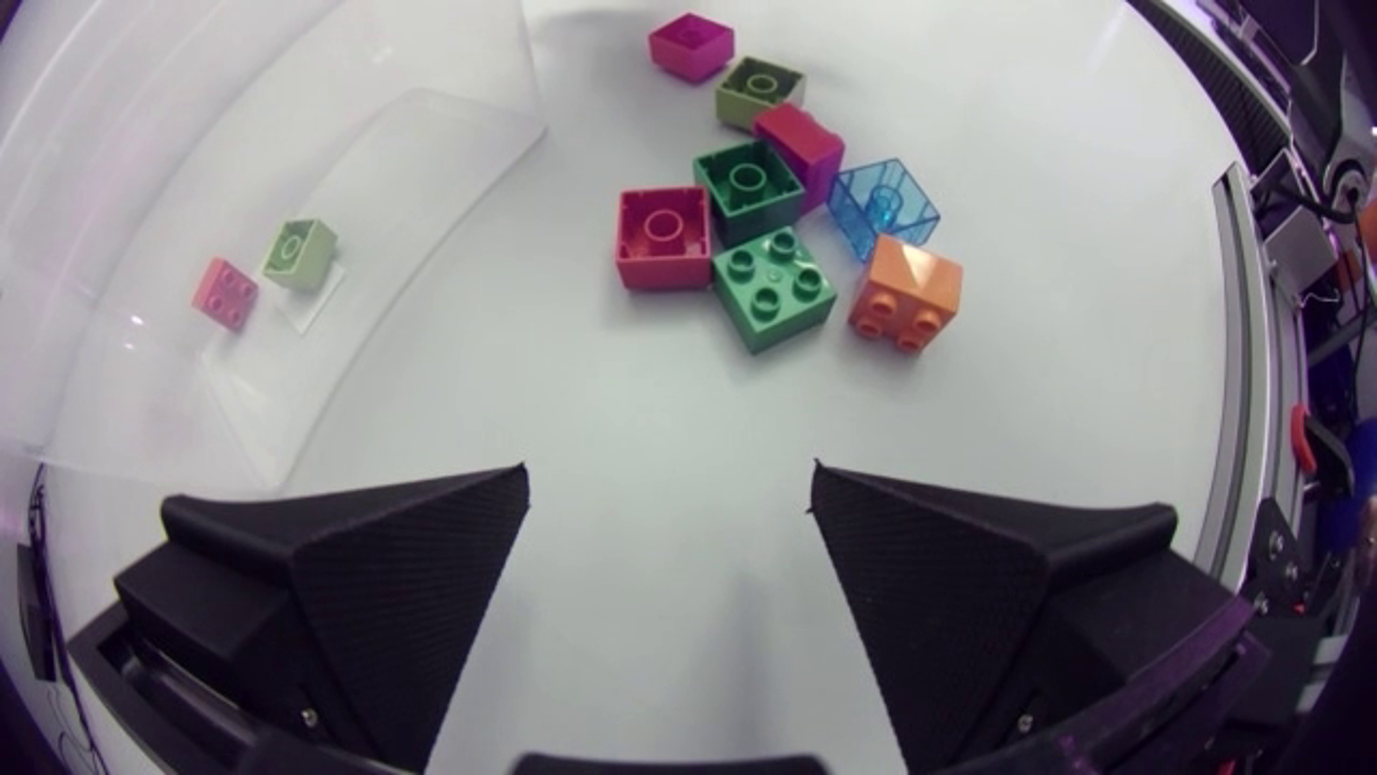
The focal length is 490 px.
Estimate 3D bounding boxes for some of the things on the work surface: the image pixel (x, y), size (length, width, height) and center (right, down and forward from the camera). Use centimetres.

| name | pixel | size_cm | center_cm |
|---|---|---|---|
| orange toy brick | [909, 296] | [3.2, 2.6, 3.0] | [7.3, -2.7, 15.4] |
| magenta toy brick | [812, 153] | [3.3, 2.2, 3.0] | [4.4, -8.8, 17.4] |
| magenta toy brick | [663, 237] | [3.6, 3.5, 2.2] | [-1.0, -5.2, 17.1] |

